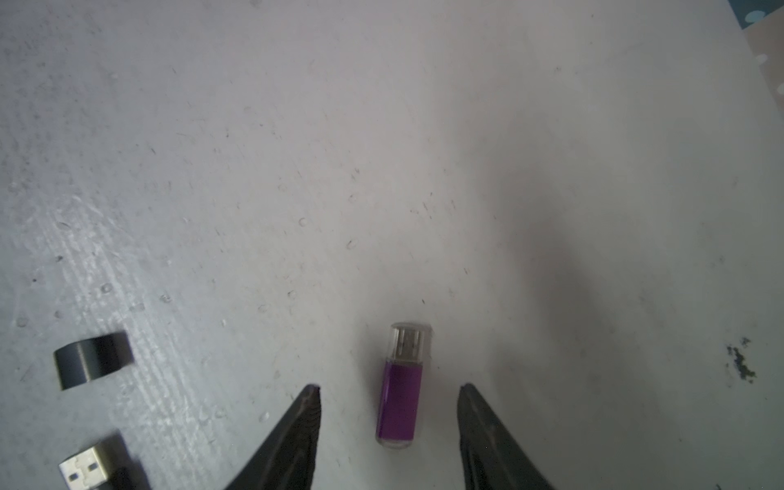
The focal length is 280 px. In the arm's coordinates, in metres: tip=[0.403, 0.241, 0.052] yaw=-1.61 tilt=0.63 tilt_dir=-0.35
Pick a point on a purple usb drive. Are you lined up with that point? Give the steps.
Purple usb drive: at (406, 349)
Spot straight below the gripper: (373, 367)
Offset right in the image ≈ 0.016 m
Offset up in the image ≈ 0.008 m
Image right, in the arm's axes = (cos(yaw), sin(yaw)) = (cos(-1.61), sin(-1.61)) = (-0.039, -0.999)
Image up, in the arm's axes = (-sin(yaw), cos(yaw)) = (0.999, -0.039)
Move = offset right × image right + offset up × image up = 0.016 × (-0.039, -0.999) + 0.008 × (0.999, -0.039) = (0.007, -0.016) m
Goal = tip + move = (0.403, 0.241) + (0.007, -0.016) = (0.410, 0.225) m
Length of the move = √(0.007² + (-0.016)²) = 0.017 m
Lined up (within 0.02 m)? 0.017 < 0.02, so yes
